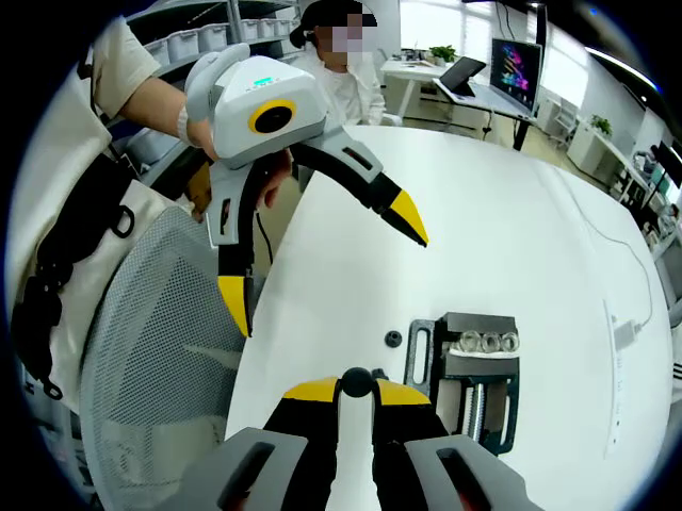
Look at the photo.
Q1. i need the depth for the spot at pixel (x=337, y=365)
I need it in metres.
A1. Around 0.219m.

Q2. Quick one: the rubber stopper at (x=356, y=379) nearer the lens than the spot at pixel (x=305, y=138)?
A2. Yep.

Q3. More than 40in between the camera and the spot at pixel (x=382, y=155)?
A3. Nope.

